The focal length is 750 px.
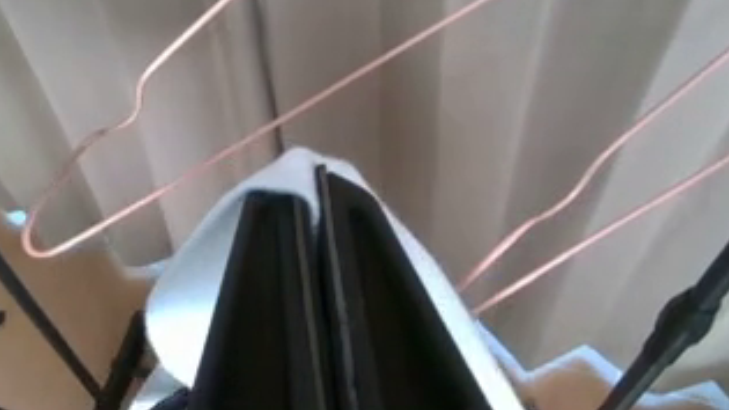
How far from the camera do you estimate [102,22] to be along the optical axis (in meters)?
0.897

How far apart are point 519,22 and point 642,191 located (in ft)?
0.973

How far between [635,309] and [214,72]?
73.8 centimetres

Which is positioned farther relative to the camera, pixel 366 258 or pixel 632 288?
pixel 632 288

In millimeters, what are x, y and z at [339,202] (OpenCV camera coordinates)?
(-4, 0, 120)

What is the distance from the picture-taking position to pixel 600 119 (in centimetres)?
85.6

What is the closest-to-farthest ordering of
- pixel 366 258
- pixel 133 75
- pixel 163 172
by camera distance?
pixel 366 258
pixel 133 75
pixel 163 172

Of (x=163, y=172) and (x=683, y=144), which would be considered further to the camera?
(x=163, y=172)

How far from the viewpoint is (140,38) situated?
35.56 inches

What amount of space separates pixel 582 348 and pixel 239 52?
0.843 meters

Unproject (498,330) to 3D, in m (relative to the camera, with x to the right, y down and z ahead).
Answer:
(0.226, 0.214, 1.339)

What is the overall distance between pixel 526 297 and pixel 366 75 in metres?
0.497

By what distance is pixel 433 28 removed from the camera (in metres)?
0.780

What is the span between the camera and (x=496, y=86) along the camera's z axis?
0.858 metres

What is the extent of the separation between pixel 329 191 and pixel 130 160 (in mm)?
1105

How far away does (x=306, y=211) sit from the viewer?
11.8cm

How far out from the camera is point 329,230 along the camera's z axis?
113mm

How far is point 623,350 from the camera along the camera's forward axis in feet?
4.339

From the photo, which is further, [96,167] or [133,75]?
[96,167]

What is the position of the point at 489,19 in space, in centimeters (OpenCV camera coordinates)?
(11.9, -18.1, 77.1)

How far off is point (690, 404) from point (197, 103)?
3.359 feet

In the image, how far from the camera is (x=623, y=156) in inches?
35.42

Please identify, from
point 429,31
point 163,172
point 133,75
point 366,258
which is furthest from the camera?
point 163,172
